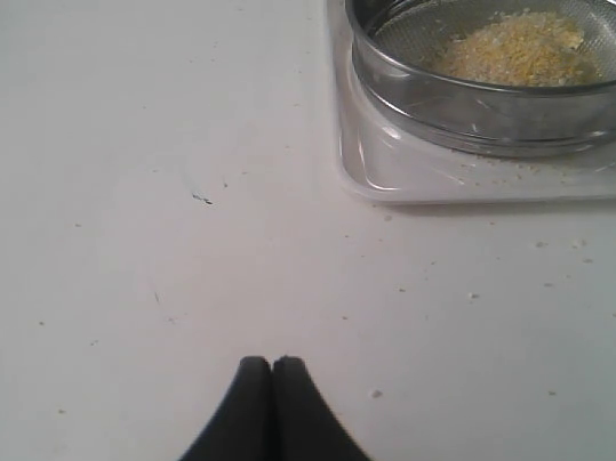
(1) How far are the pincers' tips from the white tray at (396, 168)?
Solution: approx. 22.8 centimetres
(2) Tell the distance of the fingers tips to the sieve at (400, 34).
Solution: approx. 36.3 centimetres
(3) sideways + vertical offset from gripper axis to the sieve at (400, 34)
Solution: right by 9.9 centimetres, then up by 7.3 centimetres
